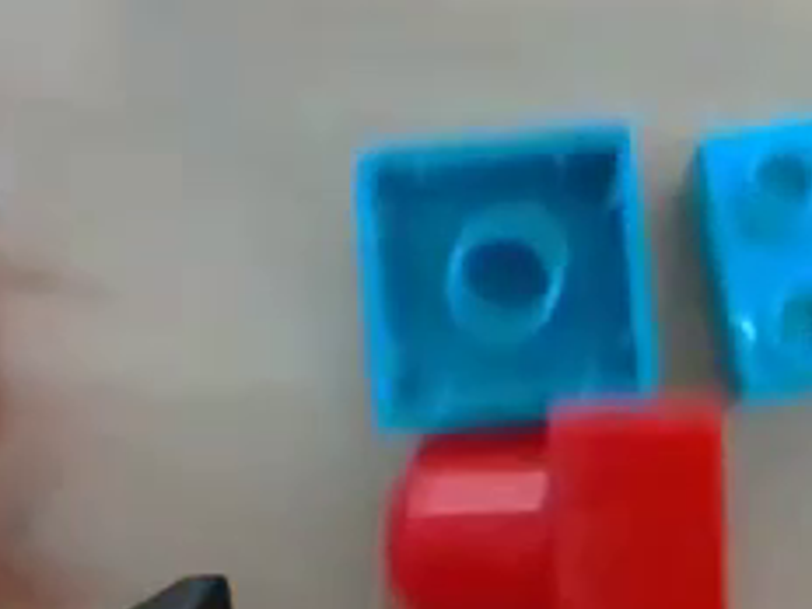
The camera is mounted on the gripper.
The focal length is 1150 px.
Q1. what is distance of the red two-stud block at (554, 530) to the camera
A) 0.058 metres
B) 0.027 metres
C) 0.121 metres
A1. C

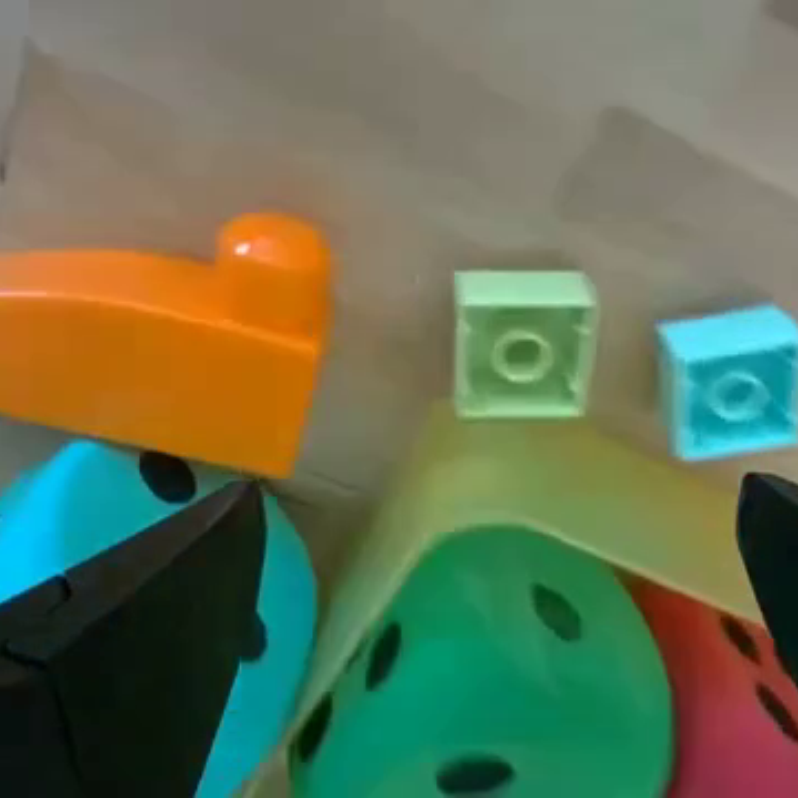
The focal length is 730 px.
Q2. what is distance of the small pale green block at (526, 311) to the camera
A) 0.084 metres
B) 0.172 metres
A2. B

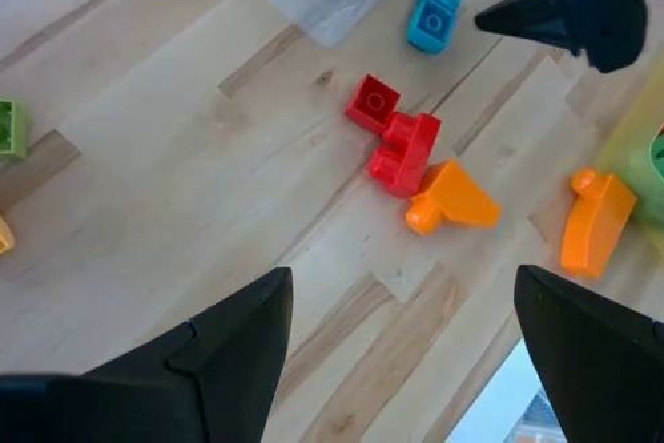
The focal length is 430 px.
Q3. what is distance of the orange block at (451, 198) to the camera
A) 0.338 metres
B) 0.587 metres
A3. A

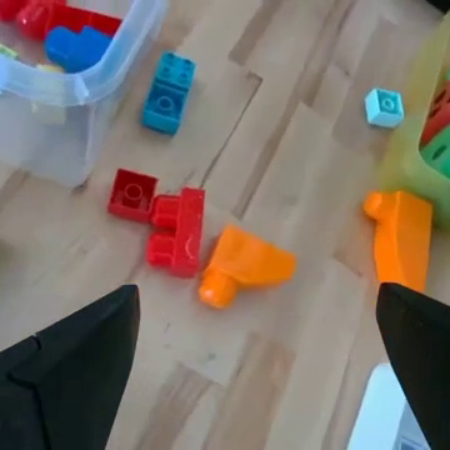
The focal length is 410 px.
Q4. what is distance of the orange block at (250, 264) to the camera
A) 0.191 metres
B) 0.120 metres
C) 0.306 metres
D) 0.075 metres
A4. C

